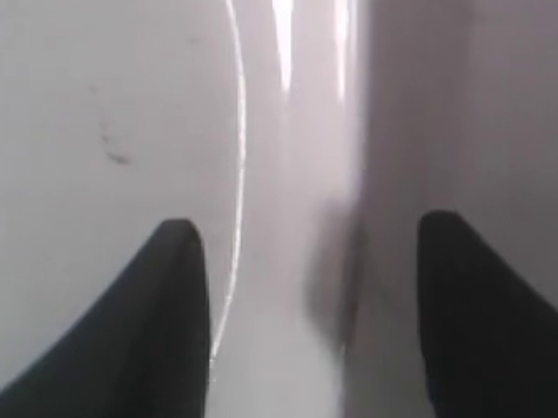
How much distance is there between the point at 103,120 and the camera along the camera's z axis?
148 millimetres

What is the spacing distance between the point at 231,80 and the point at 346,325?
4.8 cm

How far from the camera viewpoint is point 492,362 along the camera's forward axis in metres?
0.10

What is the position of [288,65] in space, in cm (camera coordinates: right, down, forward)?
(0.2, -2.5, 14.1)

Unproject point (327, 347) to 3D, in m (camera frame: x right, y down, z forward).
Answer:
(0.009, 0.025, 0.151)

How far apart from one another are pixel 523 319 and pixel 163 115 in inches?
3.02

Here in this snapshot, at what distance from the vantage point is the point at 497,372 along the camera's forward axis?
9.5cm

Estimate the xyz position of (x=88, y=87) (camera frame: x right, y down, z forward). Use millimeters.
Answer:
(-34, -22, 147)

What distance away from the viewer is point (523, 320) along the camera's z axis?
9.4 centimetres

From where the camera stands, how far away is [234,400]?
15.7cm

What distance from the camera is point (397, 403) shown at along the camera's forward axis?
0.498 ft

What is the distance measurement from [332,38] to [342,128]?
0.02 m

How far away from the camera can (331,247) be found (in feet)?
0.48

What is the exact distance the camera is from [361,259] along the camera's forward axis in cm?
14.7

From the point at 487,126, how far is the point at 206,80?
0.162ft

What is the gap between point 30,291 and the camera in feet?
0.52

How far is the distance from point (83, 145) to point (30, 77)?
16mm

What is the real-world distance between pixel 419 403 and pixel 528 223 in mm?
38

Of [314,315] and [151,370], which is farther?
[314,315]

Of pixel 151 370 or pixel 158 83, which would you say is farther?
pixel 158 83
